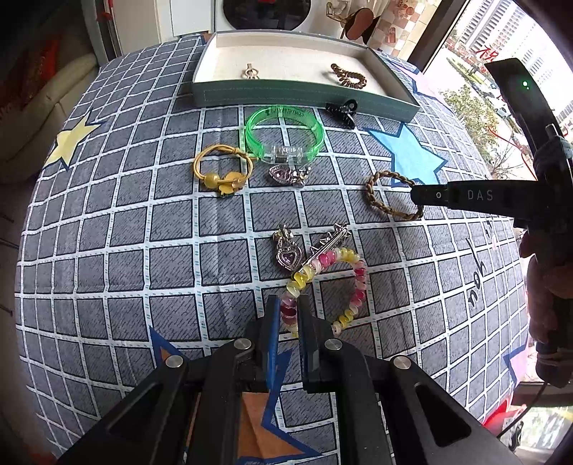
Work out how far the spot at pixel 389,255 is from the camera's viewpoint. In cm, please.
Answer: roughly 19.6 centimetres
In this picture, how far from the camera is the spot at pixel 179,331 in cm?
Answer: roughly 14.8 centimetres
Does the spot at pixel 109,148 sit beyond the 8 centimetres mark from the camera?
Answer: yes
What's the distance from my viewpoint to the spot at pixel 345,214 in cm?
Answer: roughly 20.1 centimetres
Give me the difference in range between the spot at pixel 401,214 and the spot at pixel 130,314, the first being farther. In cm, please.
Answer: roughly 6.0 centimetres
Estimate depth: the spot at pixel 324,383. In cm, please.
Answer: roughly 6.3 centimetres
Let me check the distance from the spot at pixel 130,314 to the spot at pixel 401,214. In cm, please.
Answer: roughly 26.9 centimetres
